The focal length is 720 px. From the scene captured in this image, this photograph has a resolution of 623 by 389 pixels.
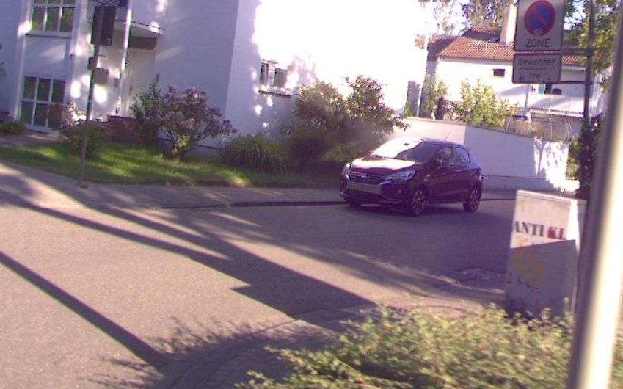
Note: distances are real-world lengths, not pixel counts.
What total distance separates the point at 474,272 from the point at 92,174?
7.54 metres

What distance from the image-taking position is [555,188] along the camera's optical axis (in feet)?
92.6

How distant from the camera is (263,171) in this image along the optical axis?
16.6m

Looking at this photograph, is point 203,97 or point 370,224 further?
point 203,97

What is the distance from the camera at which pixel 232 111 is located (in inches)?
738

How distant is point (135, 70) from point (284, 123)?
4326 millimetres

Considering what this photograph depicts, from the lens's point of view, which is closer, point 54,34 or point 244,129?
point 244,129

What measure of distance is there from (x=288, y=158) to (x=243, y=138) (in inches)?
44.3

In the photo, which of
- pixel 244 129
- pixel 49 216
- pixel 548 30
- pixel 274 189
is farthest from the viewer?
pixel 244 129

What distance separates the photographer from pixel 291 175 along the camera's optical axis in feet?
56.2

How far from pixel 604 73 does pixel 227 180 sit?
8560 mm

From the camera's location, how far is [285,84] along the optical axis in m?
20.3

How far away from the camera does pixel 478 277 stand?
867 centimetres

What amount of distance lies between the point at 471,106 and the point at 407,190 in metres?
24.8

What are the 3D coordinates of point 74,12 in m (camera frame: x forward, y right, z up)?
(20.09, -5.98, 4.56)

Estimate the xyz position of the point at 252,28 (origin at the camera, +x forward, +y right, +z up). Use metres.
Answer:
(18.76, -1.43, 4.05)

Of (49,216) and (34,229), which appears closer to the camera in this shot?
(34,229)

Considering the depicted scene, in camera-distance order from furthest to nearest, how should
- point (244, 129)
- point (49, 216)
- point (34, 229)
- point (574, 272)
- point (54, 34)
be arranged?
1. point (54, 34)
2. point (244, 129)
3. point (49, 216)
4. point (34, 229)
5. point (574, 272)

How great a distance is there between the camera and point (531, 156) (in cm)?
2594

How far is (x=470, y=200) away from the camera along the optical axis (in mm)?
15655

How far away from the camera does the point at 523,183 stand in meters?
25.8

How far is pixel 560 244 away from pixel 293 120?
1631 cm

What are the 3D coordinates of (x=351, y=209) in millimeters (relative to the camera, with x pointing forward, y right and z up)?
(14637, 819, -285)
